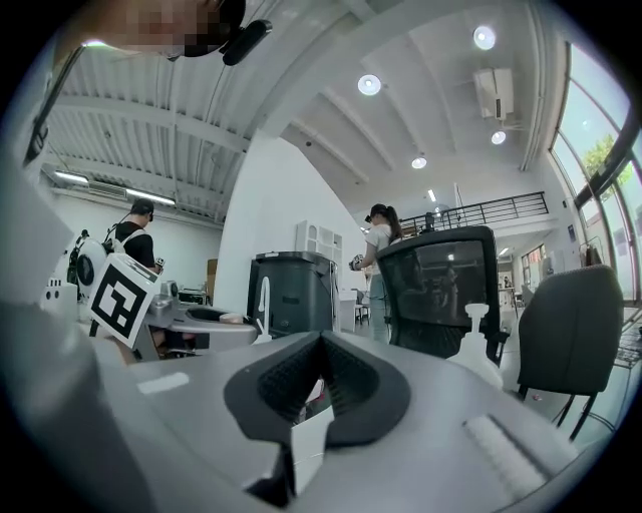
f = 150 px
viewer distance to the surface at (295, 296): 961 millimeters
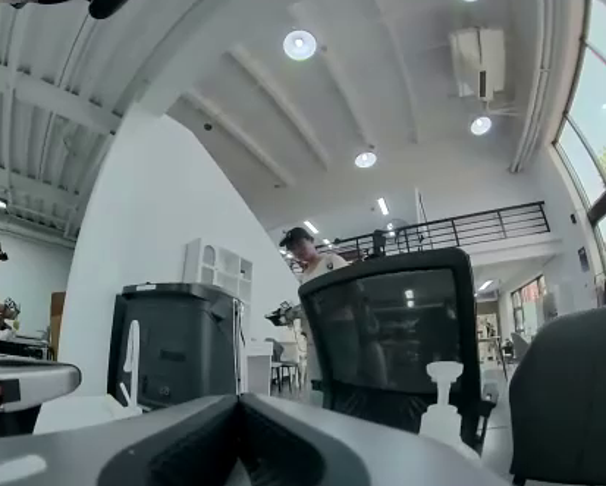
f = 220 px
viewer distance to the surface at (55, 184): 1747 millimeters
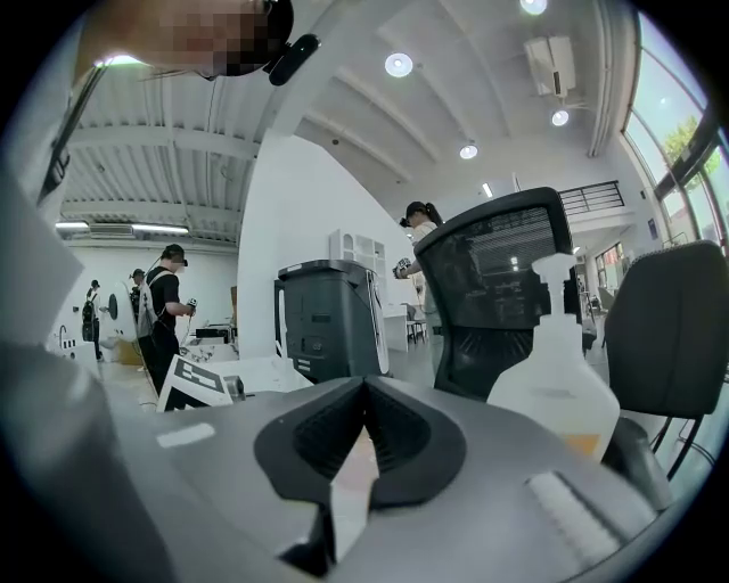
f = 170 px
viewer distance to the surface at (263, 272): 1083 millimeters
